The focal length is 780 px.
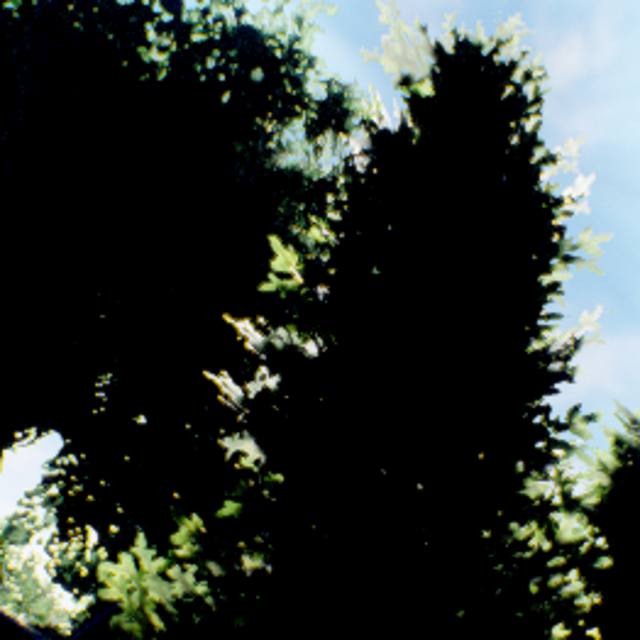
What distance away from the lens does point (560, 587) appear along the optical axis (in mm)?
7706

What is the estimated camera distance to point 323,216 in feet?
139

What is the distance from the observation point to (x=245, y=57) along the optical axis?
4338 centimetres

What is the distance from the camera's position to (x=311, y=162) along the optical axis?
42768mm

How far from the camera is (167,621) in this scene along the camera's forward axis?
21.2 ft

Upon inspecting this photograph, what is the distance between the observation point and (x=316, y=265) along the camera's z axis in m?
46.6
